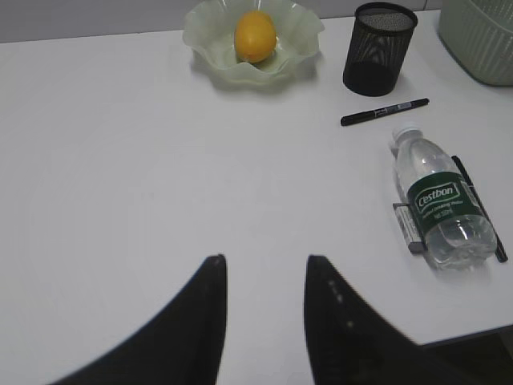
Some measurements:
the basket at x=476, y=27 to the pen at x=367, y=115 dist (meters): 0.221
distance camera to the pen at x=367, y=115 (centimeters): 52.8
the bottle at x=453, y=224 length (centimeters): 16.9
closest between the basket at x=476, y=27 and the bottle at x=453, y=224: bottle
